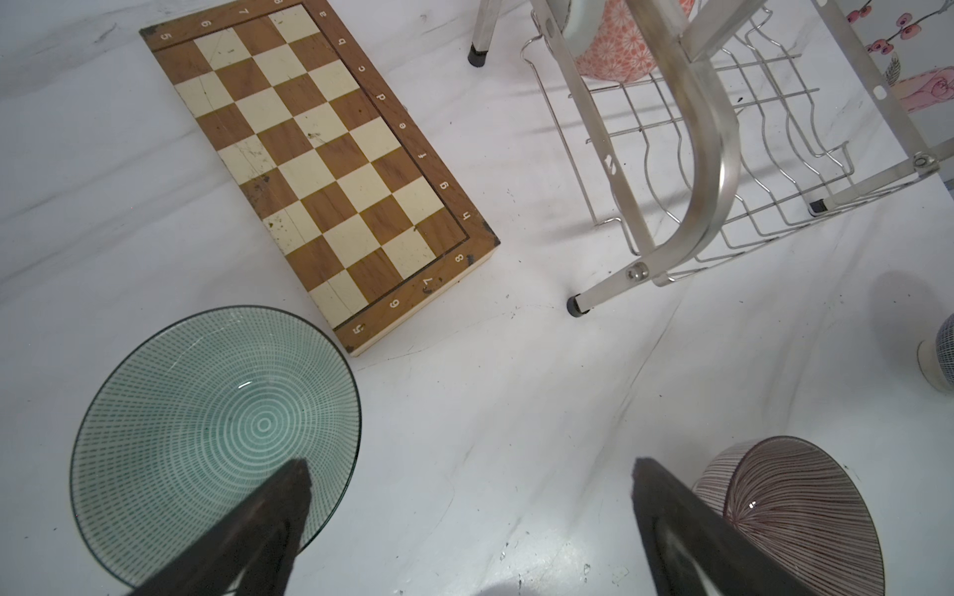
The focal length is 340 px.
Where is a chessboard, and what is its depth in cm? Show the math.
Location: (379, 230)
Opposite edges: (244, 195), (393, 94)
Span in the image = √((393 - 244)² + (195 - 94)²) = 180 px
Real span ≈ 12.0 cm
Depth = focal length × real span / span in the image = 340 × 12.0 / 180 = 22.7 cm
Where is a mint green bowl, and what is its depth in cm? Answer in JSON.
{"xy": [233, 394], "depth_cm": 19.0}
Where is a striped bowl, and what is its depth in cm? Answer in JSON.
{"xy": [776, 485], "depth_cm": 24.2}
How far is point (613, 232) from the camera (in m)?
0.295
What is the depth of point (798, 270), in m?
0.331
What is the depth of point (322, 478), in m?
0.176
